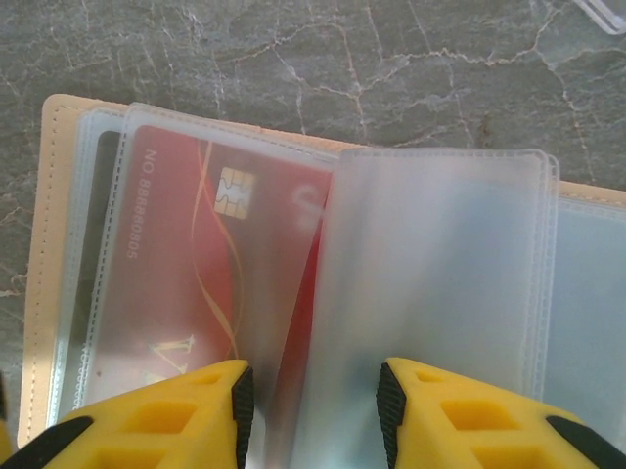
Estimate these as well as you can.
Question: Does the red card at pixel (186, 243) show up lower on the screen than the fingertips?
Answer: no

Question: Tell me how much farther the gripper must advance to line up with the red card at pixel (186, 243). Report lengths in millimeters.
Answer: 13 millimeters

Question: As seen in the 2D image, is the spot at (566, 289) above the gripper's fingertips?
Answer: yes

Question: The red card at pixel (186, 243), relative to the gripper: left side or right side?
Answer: left

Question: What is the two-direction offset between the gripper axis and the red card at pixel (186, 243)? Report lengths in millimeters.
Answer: left 32 millimeters, up 30 millimeters

